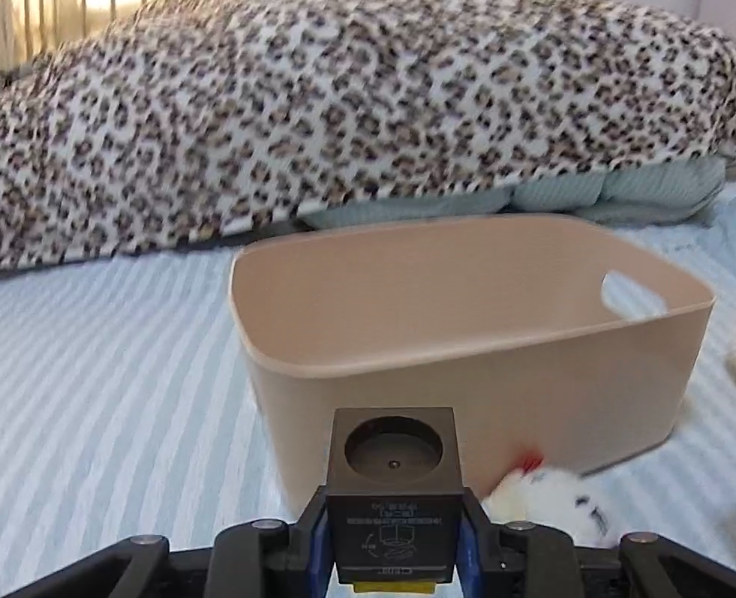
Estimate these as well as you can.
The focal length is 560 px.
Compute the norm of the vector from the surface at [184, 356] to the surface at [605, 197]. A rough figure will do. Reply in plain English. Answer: Going straight from the surface at [184, 356] to the surface at [605, 197] covers 66cm.
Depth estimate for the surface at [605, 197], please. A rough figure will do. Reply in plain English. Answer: The camera sees the surface at [605, 197] at a depth of 81cm.
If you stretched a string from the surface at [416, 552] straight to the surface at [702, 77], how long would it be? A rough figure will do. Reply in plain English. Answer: distance from the surface at [416, 552] to the surface at [702, 77] is roughly 84cm
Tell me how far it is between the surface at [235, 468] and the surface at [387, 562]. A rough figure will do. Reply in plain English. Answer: In the real scene, the surface at [235, 468] and the surface at [387, 562] are separated by 24cm, point to point.
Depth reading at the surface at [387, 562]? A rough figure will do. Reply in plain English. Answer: In camera coordinates, the surface at [387, 562] has a depth of 12cm.
